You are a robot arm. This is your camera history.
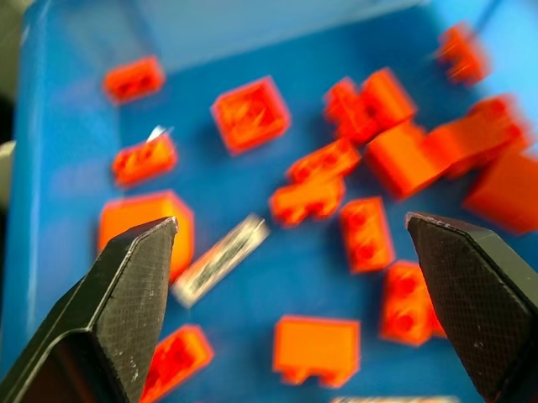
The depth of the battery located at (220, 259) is 159 millimeters.
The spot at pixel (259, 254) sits 164 millimeters from the camera.
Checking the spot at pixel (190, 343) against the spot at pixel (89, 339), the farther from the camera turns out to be the spot at pixel (190, 343).
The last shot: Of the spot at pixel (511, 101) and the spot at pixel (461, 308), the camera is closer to the spot at pixel (461, 308).
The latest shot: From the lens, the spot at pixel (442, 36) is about 196 millimeters away.
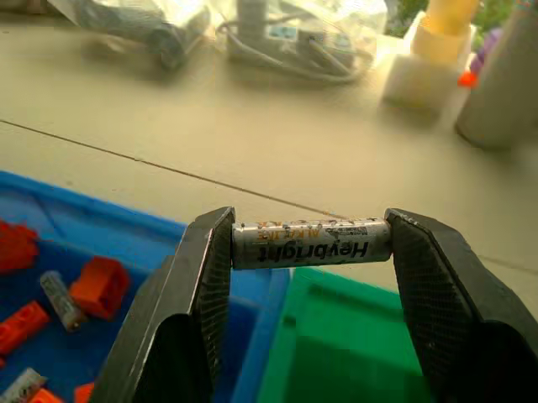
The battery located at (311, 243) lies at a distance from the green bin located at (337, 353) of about 119 millimeters.
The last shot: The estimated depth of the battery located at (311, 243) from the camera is 96 millimeters.
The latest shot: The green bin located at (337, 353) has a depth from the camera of 186 millimeters.
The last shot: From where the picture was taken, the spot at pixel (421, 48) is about 360 millimeters away.
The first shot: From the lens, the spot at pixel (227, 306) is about 157 millimeters away.
